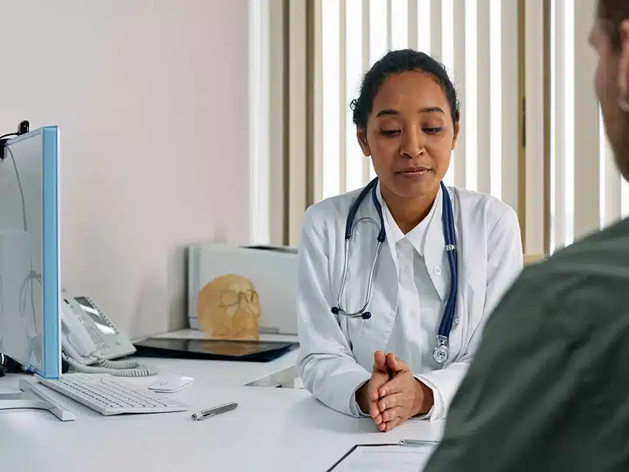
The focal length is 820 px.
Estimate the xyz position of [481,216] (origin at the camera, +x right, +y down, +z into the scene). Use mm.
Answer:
(359, -42, 1763)

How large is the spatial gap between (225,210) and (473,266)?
1.64 meters

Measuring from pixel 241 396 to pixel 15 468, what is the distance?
598 mm

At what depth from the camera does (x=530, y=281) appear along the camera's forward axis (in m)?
0.49

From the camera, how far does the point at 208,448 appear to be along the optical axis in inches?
49.7

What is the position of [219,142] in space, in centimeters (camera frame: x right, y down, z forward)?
(-36, -36, 312)

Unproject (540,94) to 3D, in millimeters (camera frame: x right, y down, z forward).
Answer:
(885, -555, 3207)

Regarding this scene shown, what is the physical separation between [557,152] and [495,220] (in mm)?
1573

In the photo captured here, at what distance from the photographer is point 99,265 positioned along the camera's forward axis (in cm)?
234

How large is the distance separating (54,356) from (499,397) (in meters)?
1.05

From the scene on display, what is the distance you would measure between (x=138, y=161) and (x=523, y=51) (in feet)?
5.32

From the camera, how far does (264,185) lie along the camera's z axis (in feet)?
11.5

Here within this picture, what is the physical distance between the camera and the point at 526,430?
0.47 m

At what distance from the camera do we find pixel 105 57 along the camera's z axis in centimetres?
232

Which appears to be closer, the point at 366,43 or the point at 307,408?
the point at 307,408

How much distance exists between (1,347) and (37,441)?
34 cm

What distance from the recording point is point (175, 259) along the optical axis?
280 cm

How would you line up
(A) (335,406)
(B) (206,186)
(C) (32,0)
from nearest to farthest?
1. (A) (335,406)
2. (C) (32,0)
3. (B) (206,186)

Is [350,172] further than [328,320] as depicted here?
Yes

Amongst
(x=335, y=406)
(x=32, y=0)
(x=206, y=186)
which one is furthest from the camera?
(x=206, y=186)

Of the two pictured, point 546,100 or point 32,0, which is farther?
point 546,100

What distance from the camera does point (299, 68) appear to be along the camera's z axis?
11.3 ft

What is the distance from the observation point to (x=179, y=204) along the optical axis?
2.80 m
